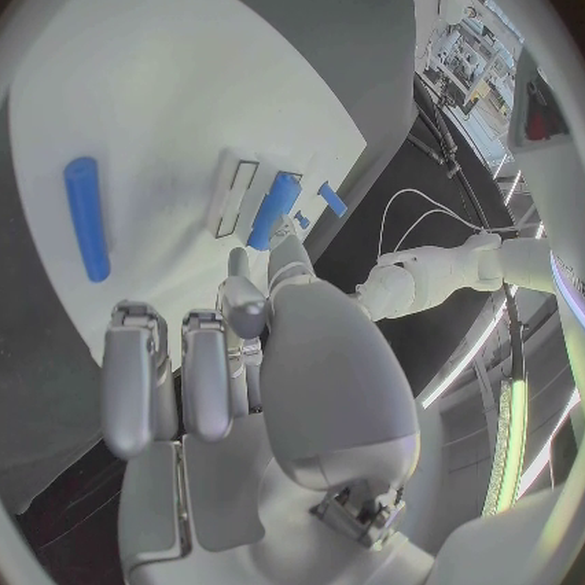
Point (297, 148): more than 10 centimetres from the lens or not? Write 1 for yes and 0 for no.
1

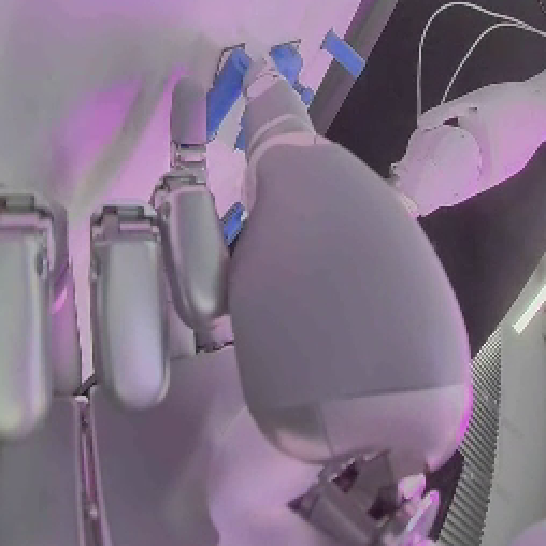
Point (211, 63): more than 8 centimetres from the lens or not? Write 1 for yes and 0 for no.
1

